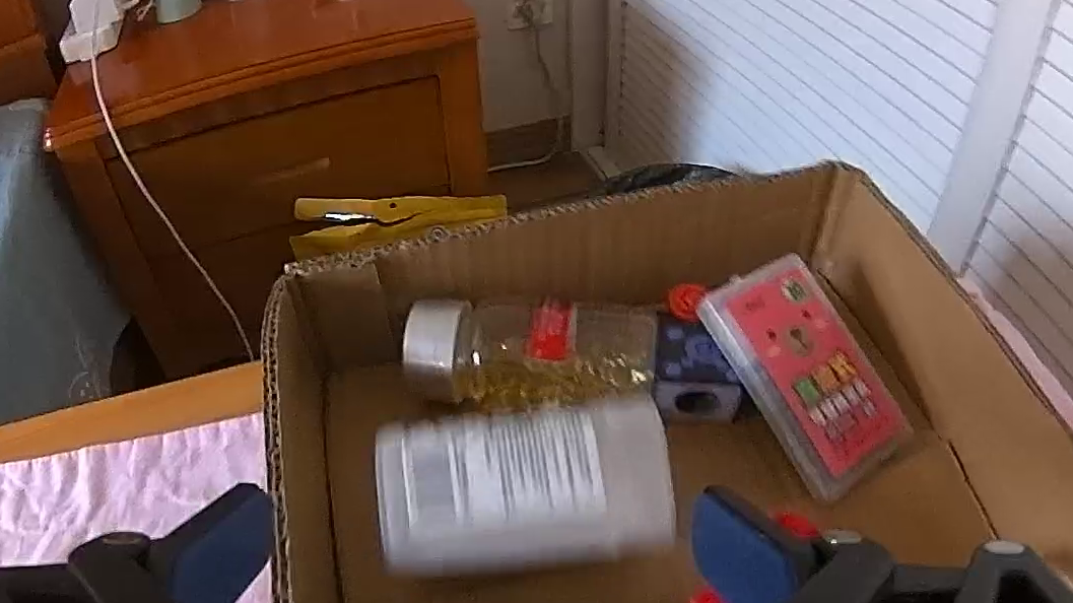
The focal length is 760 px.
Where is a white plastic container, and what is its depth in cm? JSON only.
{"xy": [477, 493], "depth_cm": 21.5}
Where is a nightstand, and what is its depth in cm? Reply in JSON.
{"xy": [246, 109], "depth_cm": 72.6}
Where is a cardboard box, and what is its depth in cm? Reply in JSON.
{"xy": [990, 461], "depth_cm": 23.1}
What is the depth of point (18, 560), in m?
0.27
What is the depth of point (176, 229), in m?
0.78
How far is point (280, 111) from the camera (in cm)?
74.1
